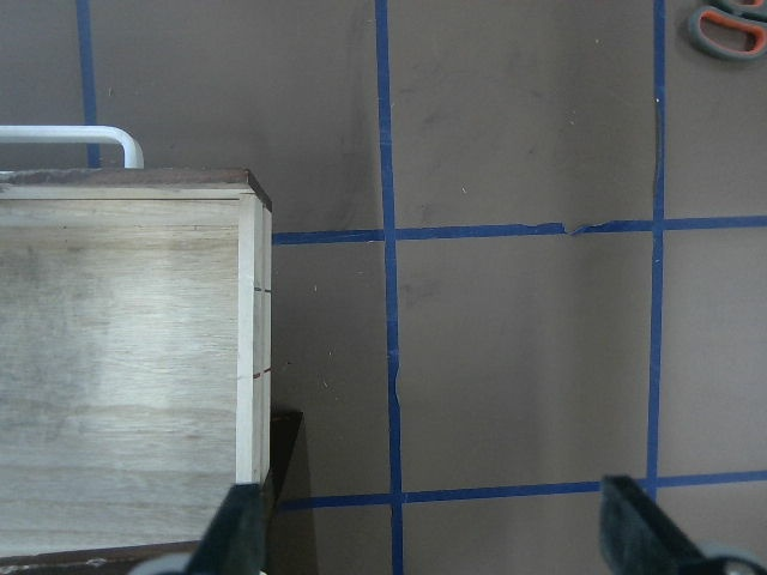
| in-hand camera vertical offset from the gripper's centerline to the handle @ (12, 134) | Up 13.3cm. |
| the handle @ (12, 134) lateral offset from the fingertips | Left 23.9cm. |
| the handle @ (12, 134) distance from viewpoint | 33.5cm. |
